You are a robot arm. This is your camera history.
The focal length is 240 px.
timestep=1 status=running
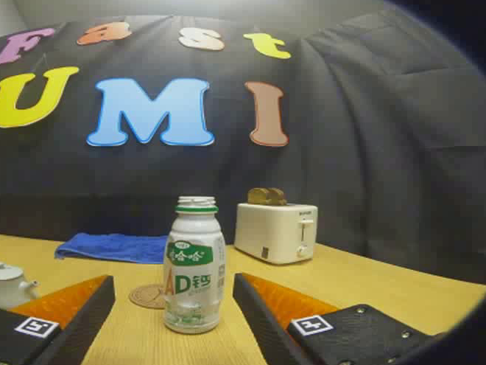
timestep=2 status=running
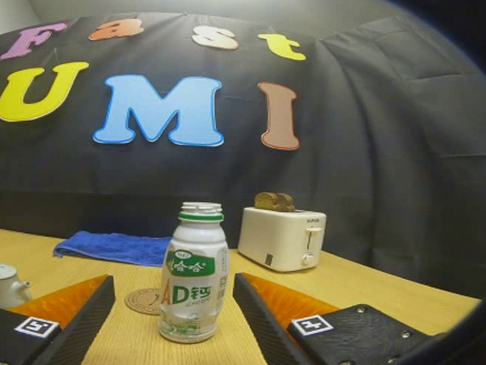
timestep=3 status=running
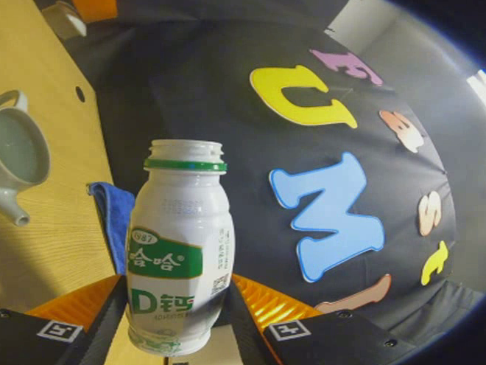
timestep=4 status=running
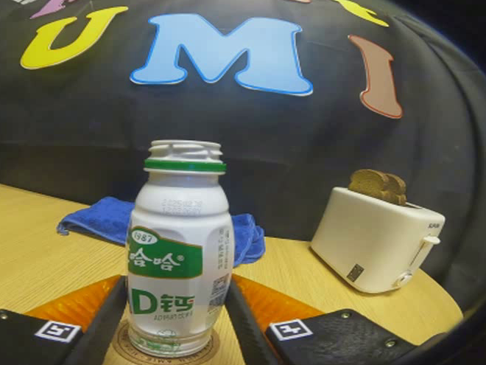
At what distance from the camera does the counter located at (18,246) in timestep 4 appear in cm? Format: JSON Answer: {"value_cm": 21.2}
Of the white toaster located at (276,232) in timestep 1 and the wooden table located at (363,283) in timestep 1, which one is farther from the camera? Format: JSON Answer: {"value": "white toaster"}
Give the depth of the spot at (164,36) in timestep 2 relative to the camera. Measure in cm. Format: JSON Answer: {"value_cm": 68.9}
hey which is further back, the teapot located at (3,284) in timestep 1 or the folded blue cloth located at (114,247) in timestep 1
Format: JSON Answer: {"value": "folded blue cloth"}
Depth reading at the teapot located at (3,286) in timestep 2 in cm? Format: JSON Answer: {"value_cm": 12.9}
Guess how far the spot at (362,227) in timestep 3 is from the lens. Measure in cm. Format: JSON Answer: {"value_cm": 60.2}
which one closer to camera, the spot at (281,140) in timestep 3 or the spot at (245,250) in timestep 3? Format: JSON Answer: {"value": "spot at (245,250) in timestep 3"}
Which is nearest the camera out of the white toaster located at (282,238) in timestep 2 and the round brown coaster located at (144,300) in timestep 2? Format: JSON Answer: {"value": "round brown coaster"}
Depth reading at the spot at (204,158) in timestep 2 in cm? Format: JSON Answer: {"value_cm": 67.7}
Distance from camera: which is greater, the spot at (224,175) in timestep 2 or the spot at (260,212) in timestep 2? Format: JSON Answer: {"value": "spot at (224,175) in timestep 2"}
